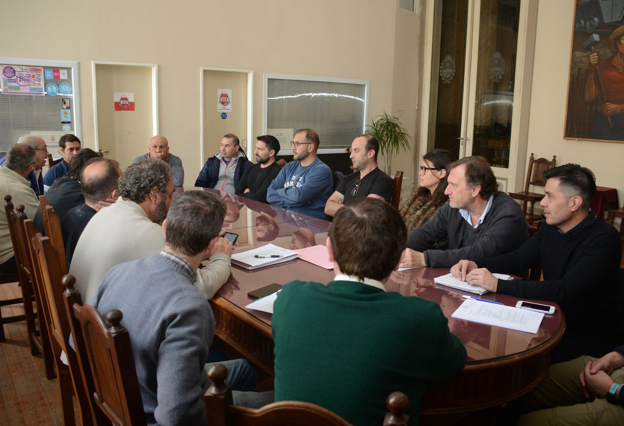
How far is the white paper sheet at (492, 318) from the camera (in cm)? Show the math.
Edge pixels: (458, 307), (540, 324)
True span across the line of sight ~ 28.3 cm
Span in pixels = sqrt((540 - 458)**2 + (324 - 307)**2) = 84 px
Focal length ~ 500 px
Depth = focal length * true span / span in pixels = 500 * 28.3 / 84 = 168.5 cm
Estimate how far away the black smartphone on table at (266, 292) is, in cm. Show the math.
Edge pixels: (248, 297), (282, 285)
True span across the line of sight ~ 13.3 cm
Span in pixels = sqrt((282 - 248)**2 + (297 - 285)**2) = 36 px
Depth = focal length * true span / span in pixels = 500 * 13.3 / 36 = 184.7 cm
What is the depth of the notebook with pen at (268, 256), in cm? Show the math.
Edge pixels: (233, 264), (292, 250)
True span across the line of sight ~ 27.5 cm
Span in pixels = sqrt((292 - 233)**2 + (264 - 250)**2) = 61 px
Depth = focal length * true span / span in pixels = 500 * 27.5 / 61 = 225.4 cm
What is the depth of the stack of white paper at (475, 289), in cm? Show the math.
Edge pixels: (433, 278), (513, 279)
True span across the line of sight ~ 31.6 cm
Span in pixels = sqrt((513 - 433)**2 + (279 - 278)**2) = 80 px
Depth = focal length * true span / span in pixels = 500 * 31.6 / 80 = 197.5 cm
